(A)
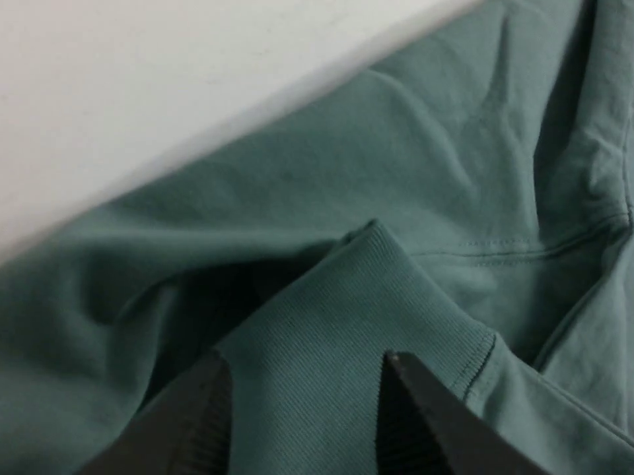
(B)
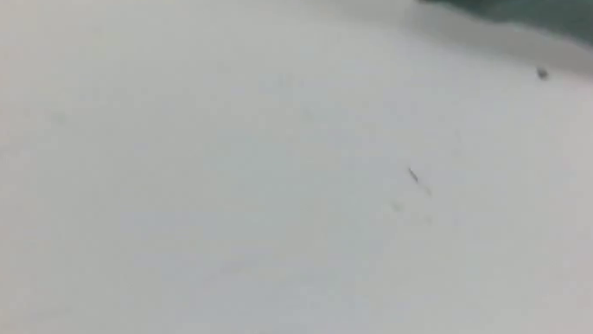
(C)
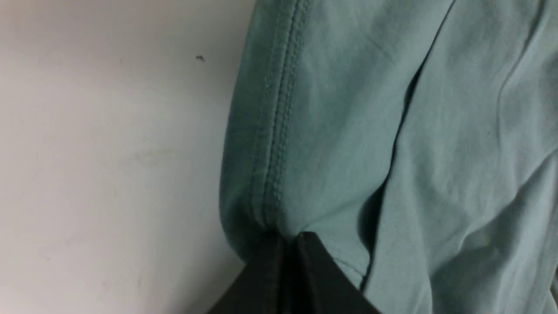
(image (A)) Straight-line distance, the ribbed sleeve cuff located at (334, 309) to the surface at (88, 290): 2.4 inches.
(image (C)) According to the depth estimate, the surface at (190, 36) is 6.9 inches from the camera.
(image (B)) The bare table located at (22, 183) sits 9.5 inches from the camera.
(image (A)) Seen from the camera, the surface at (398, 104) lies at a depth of 7.4 inches.
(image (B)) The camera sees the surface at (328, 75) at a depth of 10.6 inches.
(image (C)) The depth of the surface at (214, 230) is 7.3 inches.
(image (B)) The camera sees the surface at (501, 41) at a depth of 11.3 inches.
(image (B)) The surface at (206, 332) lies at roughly 10.5 inches from the camera.
